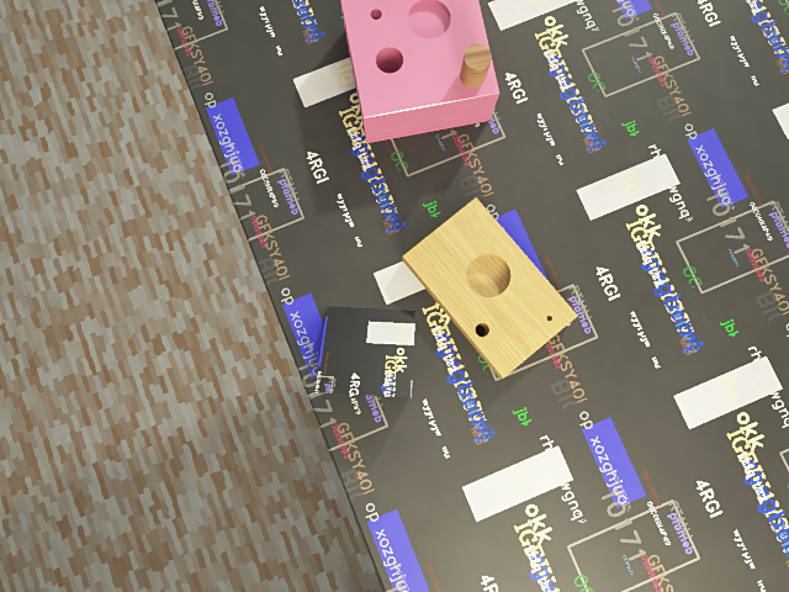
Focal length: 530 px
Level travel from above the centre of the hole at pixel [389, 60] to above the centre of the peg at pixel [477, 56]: 5.9 cm
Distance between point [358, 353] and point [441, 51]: 21.8 cm
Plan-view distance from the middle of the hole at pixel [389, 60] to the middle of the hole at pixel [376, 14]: 3.6 cm
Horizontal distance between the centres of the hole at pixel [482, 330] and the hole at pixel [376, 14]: 23.3 cm
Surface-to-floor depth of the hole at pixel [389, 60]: 2.8 cm
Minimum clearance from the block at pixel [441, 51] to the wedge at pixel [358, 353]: 12.7 cm
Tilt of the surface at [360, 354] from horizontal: 28°
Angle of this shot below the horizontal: 83°
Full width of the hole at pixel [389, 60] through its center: 1.9 cm
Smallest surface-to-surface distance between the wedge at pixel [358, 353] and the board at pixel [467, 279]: 1.6 cm
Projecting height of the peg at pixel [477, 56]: 2.3 cm
